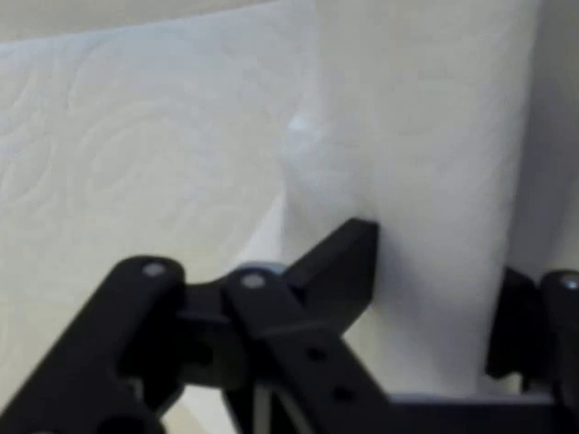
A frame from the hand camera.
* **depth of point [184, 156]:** 196 mm.
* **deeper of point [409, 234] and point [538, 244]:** Point [538, 244].
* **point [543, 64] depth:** 200 mm.
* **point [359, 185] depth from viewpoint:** 169 mm.
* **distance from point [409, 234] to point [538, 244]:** 82 mm.
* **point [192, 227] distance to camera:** 200 mm.
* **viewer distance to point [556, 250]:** 218 mm.
